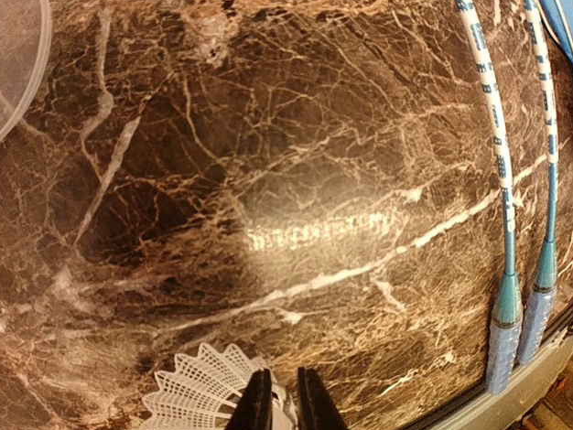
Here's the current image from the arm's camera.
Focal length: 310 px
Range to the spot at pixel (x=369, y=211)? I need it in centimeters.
~11.9 cm

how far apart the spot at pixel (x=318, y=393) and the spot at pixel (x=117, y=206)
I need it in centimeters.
~7.9 cm

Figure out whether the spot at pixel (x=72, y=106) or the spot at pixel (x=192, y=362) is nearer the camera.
The spot at pixel (x=72, y=106)

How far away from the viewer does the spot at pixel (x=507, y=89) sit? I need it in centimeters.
~12.4 cm

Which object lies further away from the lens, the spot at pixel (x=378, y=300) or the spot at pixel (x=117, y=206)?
The spot at pixel (x=378, y=300)

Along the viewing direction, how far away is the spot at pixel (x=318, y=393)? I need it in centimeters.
~7.4 cm

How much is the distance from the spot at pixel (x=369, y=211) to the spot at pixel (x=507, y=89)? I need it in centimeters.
~10.2 cm

